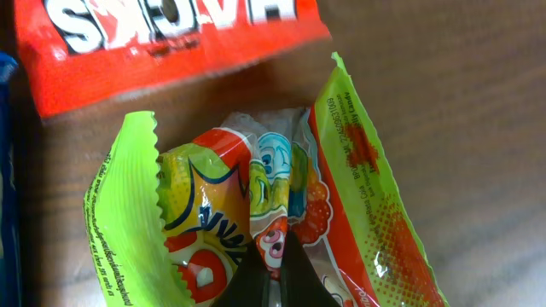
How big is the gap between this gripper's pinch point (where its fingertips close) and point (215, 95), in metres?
0.066

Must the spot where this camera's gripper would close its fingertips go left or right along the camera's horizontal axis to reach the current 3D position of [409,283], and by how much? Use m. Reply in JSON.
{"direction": "right", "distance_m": 0.043}

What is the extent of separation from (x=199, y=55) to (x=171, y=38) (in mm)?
11

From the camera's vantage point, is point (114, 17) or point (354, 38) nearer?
point (114, 17)

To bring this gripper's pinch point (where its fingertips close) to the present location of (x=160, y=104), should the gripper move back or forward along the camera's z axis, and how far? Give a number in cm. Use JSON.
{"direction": "forward", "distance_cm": 2.0}

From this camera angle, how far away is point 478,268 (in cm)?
12.2

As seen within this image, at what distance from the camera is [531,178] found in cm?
12.5

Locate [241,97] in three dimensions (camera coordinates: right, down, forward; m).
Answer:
(-0.012, -0.023, 0.117)

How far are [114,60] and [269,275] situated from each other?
9.3cm

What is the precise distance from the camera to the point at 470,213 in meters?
0.122

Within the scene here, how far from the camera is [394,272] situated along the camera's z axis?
0.086m

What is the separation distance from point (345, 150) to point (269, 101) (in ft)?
0.139

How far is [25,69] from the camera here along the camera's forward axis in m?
0.112

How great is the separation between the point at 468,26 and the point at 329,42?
2.59 inches

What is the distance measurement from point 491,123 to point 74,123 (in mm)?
181

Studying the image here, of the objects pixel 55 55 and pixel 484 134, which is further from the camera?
pixel 484 134

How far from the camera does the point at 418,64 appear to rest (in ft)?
0.404

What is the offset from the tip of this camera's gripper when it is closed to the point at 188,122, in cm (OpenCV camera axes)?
(-3.4, -4.7, 2.0)

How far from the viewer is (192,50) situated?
10.3 cm

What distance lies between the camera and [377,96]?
0.398ft

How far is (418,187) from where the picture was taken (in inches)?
4.77

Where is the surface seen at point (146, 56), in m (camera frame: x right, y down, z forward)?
(-0.046, -0.036, 0.102)

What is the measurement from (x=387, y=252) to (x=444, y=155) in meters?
0.062

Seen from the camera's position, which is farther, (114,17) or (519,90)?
(519,90)

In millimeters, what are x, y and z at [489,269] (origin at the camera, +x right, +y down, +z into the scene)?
(97, 52, 122)
